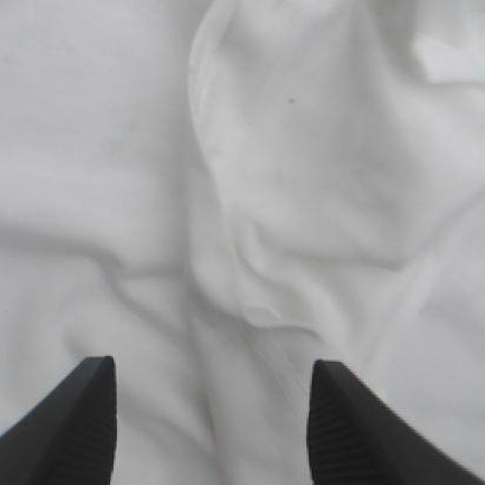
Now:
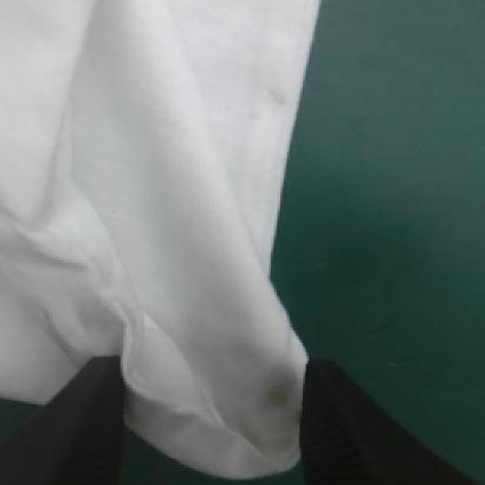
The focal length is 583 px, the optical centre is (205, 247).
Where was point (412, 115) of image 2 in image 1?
out of view
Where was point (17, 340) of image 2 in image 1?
out of view
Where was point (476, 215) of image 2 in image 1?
out of view
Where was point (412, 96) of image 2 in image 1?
out of view
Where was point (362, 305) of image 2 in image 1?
out of view
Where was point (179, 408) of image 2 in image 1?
out of view
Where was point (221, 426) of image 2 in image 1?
out of view
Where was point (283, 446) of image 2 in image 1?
out of view
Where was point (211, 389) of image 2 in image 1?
out of view
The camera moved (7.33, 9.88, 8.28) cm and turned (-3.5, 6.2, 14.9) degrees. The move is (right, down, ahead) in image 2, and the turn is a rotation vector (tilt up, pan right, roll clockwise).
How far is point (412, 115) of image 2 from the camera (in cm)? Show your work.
In image 1: out of view, so can't triangulate
Depth ≈ 12.7 cm
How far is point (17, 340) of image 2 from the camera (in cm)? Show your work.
In image 1: out of view, so can't triangulate
Depth ≈ 13.5 cm
